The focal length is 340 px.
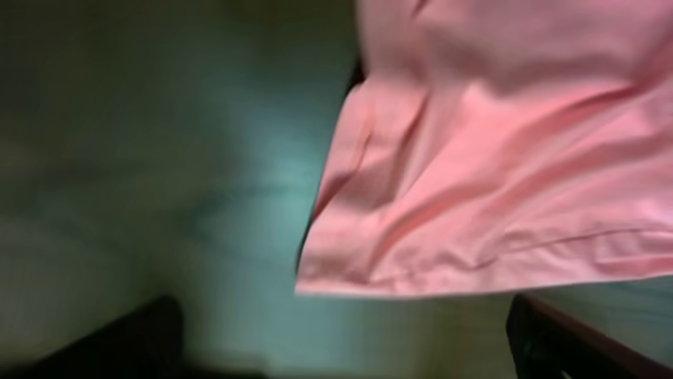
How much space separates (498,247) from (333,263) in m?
0.110

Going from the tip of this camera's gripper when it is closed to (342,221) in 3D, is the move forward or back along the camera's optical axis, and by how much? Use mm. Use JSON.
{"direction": "forward", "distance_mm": 113}

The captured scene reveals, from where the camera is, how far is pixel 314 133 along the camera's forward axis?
0.601 feet

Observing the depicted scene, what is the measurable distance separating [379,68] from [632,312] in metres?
0.303

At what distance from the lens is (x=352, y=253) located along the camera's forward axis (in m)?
0.221

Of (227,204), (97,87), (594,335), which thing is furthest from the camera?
(227,204)

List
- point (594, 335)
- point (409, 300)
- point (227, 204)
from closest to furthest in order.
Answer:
point (594, 335) < point (227, 204) < point (409, 300)

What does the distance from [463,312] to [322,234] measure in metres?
0.140

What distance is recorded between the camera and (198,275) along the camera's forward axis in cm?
22.9

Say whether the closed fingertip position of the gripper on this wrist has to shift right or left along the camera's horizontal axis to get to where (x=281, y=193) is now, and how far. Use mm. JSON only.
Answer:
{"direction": "left", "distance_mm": 33}

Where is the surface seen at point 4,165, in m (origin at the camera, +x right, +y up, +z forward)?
(-0.179, 0.013, 0.180)

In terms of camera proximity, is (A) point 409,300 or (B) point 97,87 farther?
(A) point 409,300

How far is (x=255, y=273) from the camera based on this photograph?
0.232 metres

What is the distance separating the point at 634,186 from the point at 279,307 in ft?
0.813

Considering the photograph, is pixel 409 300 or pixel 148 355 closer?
pixel 148 355

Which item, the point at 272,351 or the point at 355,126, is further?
the point at 272,351

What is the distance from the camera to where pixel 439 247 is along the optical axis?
0.223 meters

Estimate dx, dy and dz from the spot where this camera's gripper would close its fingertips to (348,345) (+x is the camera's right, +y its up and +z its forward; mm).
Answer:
(8, -94, 184)

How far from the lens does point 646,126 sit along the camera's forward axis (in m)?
0.187

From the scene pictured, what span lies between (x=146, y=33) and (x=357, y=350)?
10.34 inches

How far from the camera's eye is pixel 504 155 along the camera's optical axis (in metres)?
0.193

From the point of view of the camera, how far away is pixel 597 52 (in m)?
0.166

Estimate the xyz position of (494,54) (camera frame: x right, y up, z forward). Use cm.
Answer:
(7.4, 6.5, 16.2)

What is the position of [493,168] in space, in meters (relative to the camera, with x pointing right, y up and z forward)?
(0.089, 0.012, 0.197)

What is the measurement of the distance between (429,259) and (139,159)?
0.184 meters

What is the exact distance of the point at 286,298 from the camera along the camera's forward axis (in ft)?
0.807

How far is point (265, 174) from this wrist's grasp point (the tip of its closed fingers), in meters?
0.115
